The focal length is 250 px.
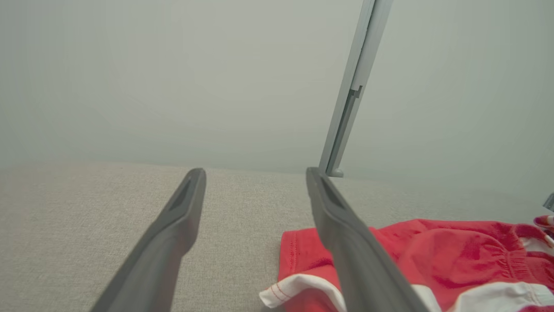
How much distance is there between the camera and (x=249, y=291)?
222mm

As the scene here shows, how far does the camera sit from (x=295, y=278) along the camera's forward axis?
185mm

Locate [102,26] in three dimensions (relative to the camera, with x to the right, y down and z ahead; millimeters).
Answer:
(-377, -281, 514)

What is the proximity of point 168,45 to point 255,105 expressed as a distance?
248 mm

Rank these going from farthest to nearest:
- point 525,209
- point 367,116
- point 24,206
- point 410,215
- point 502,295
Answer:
point 367,116
point 525,209
point 410,215
point 24,206
point 502,295

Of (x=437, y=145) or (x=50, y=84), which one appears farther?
(x=437, y=145)

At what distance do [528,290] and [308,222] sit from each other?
0.209 metres

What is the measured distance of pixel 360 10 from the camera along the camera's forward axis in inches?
24.55

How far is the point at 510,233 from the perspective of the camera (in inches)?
12.60

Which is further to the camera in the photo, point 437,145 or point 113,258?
point 437,145

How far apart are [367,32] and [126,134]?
671 mm

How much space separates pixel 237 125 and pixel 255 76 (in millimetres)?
135

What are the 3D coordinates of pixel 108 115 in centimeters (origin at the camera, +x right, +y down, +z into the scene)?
(-41.4, -9.9, 59.3)

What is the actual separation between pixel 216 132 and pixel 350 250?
62.9 cm

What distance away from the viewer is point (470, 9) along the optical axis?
663mm

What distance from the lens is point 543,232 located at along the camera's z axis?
0.321m

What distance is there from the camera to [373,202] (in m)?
0.405

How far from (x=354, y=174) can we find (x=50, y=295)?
0.770 metres

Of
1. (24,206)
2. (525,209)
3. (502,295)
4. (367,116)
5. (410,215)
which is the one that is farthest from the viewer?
(367,116)

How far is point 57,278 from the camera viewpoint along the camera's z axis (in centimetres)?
19.8

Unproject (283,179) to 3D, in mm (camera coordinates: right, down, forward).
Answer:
(11, 41, 436)

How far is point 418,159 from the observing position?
0.831 metres

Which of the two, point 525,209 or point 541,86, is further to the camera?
point 541,86
